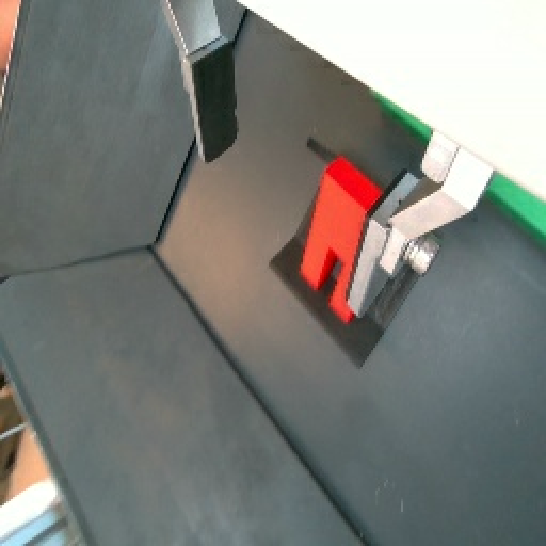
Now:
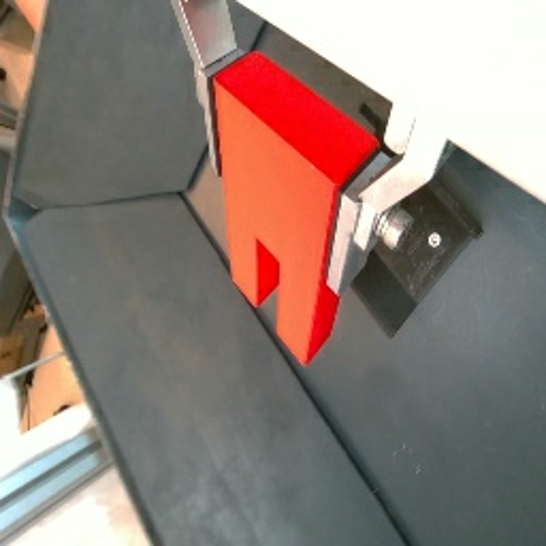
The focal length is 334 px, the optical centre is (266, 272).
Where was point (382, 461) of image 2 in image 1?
[366, 501]
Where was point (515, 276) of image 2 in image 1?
[474, 290]
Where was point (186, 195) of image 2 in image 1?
[155, 248]
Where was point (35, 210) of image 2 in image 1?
[2, 278]
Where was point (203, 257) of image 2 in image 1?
[173, 308]
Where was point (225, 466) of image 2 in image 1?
[200, 527]
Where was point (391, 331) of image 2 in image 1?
[359, 361]
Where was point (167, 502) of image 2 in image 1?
out of view
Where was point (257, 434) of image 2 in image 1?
[233, 487]
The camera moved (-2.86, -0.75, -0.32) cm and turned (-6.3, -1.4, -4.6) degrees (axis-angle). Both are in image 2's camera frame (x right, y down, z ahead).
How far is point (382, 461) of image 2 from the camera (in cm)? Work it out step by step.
In image 1: (366, 501)
Lens distortion: small, but non-square pixels can throw off triangulation
Depth ≈ 36.8 cm
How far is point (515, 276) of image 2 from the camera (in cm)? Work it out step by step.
In image 1: (474, 290)
Lens distortion: small
Corrected for the turn = (474, 290) rotated by (6.3, 1.4, 4.6) degrees = (484, 270)
Disparity in x = 484 - 515 = -31 px
Pixels from centre = 484 - 266 = 218 px
Depth = (focal length × move right - pixels from centre × move ahead) / disparity = (334 × (-2.86) - 218 × (-0.32)) / (-31) = (-955.24 - (-69.76)) / (-31) = -885.48 / (-31) = 28.6 cm
